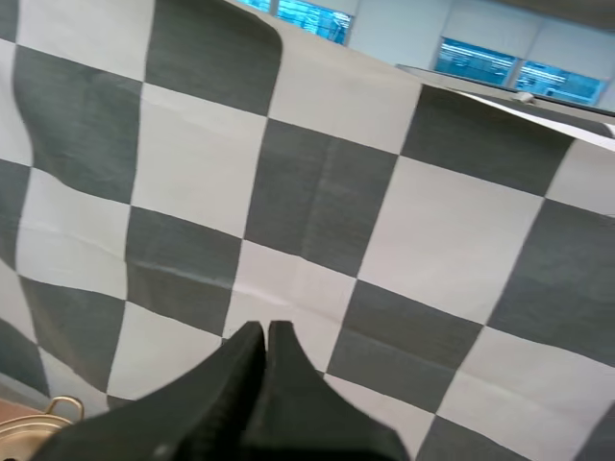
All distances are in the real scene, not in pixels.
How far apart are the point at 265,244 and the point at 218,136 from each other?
5.48 inches

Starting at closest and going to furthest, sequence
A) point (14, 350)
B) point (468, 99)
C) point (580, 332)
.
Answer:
point (468, 99) → point (580, 332) → point (14, 350)

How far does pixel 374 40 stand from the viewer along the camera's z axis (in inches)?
186.86

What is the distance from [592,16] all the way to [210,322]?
5585 mm

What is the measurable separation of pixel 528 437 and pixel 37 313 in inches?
28.33

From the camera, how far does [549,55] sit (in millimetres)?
4438

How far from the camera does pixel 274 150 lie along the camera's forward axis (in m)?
0.416

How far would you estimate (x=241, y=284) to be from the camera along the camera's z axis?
0.497 meters

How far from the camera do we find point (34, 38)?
16.78 inches

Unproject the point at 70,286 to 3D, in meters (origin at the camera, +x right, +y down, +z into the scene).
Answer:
(-0.355, 0.078, 0.549)

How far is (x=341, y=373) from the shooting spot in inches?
19.75

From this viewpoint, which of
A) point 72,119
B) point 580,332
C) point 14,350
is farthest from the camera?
point 14,350

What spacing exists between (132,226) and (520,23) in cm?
539.2

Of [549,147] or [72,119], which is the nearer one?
[549,147]

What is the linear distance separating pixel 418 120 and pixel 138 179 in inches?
13.57

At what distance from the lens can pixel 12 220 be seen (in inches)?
20.69

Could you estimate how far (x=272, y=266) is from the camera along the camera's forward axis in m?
0.473

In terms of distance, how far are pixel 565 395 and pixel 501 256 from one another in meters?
0.188

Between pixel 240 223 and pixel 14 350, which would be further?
pixel 14 350

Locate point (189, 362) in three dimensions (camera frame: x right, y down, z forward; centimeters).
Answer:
(-17.9, 19.2, 55.4)

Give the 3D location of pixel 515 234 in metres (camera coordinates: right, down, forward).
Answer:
(0.218, 0.000, 0.392)

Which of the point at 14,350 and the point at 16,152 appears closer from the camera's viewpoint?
the point at 16,152

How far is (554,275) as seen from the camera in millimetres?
392
